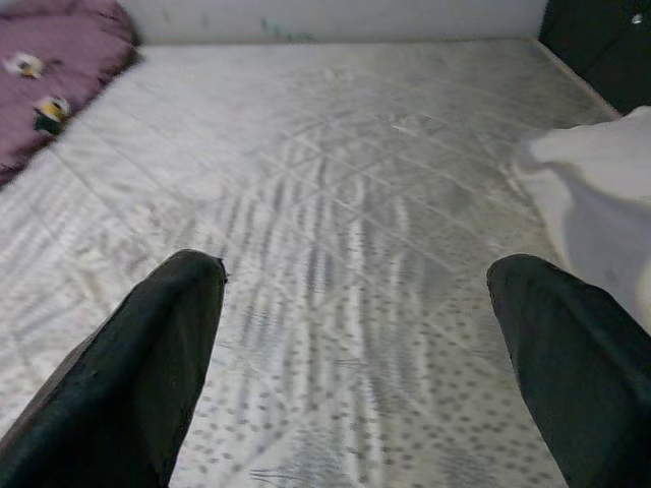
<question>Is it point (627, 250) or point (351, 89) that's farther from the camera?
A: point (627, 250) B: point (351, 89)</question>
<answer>B</answer>
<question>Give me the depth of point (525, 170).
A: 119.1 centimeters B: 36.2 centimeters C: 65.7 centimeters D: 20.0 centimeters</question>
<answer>C</answer>
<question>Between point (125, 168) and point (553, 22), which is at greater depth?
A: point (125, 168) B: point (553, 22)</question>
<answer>B</answer>
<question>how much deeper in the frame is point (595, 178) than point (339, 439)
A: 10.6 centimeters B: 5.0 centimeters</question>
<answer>A</answer>
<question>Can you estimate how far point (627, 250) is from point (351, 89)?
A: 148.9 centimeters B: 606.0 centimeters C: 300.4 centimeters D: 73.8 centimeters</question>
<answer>D</answer>
